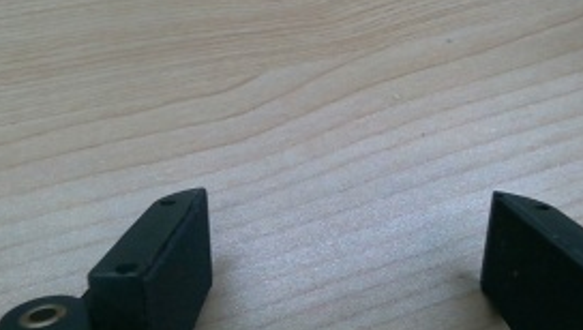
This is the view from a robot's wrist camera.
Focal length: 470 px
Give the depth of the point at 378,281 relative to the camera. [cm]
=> 10.7
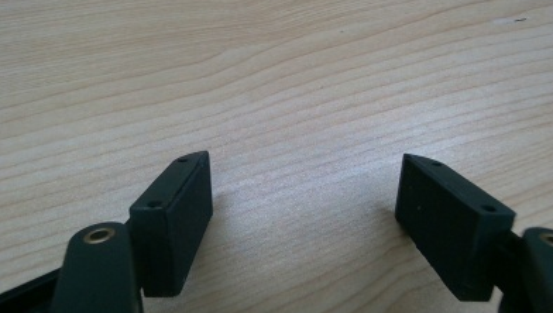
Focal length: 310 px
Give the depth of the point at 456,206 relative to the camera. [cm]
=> 6.9
